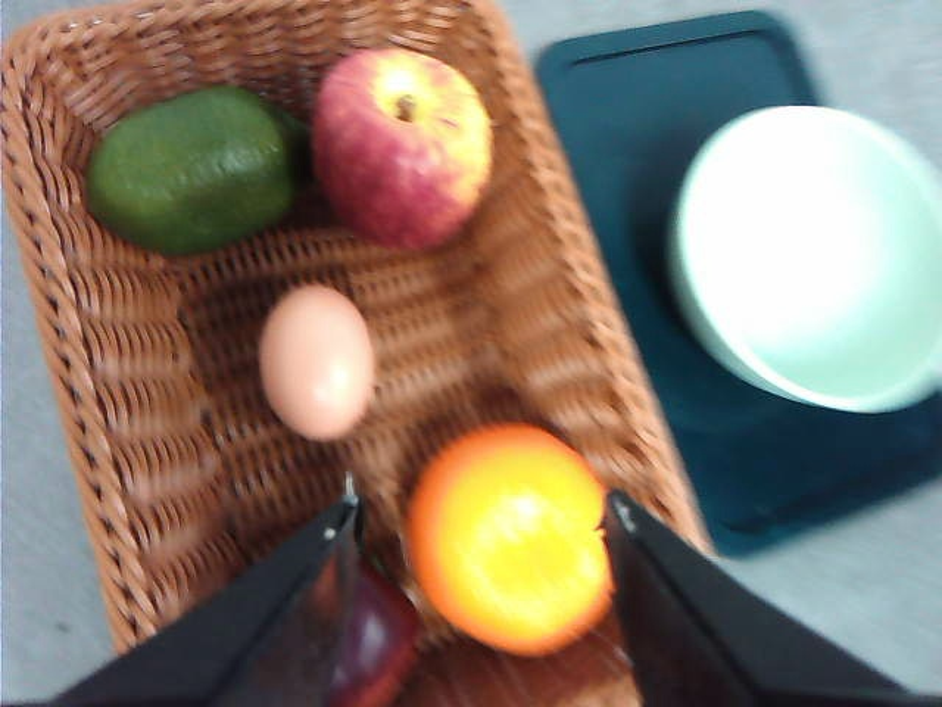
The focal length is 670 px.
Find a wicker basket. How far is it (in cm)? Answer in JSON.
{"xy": [498, 324], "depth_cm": 30.7}
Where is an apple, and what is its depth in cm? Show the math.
Location: (401, 121)
Edges: (402, 50), (402, 246)
Size in pixels = 246 - 50 = 196 px
Physical size ~ 7.5 cm
Distance = focal length * physical size / size in pixels = 670 * 7.5 / 196 = 25.6 cm
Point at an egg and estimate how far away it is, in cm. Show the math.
Location: (315, 349)
Edges: (317, 286), (317, 439)
Size in pixels = 439 - 286 = 153 px
Physical size ~ 6.0 cm
Distance = focal length * physical size / size in pixels = 670 * 6.0 / 153 = 26.3 cm
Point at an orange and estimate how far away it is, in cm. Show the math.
Location: (508, 558)
Edges: (498, 428), (516, 653)
Size in pixels = sqrt((516 - 498)**2 + (653 - 428)**2) = 226 px
Physical size ~ 8.0 cm
Distance = focal length * physical size / size in pixels = 670 * 8.0 / 226 = 23.7 cm
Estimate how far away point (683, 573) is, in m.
0.095
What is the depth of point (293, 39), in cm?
27.7
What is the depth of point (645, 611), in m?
0.102
